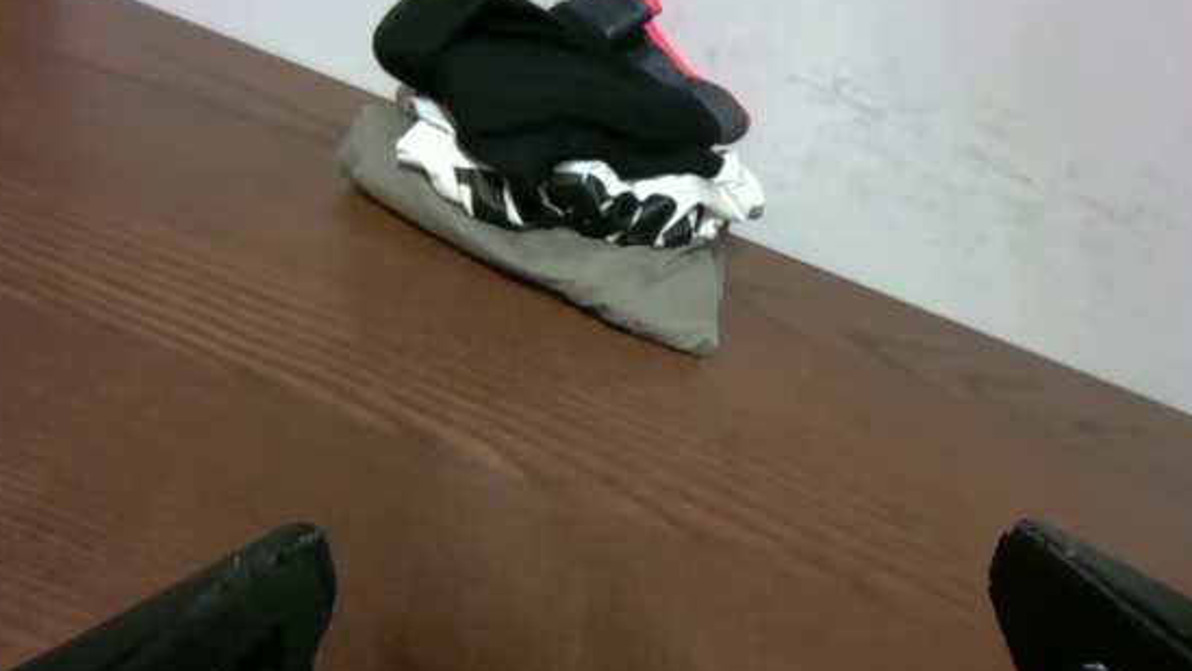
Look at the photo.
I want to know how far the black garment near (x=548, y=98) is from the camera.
414 millimetres
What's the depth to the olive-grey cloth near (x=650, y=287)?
434 millimetres
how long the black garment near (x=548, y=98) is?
193 millimetres
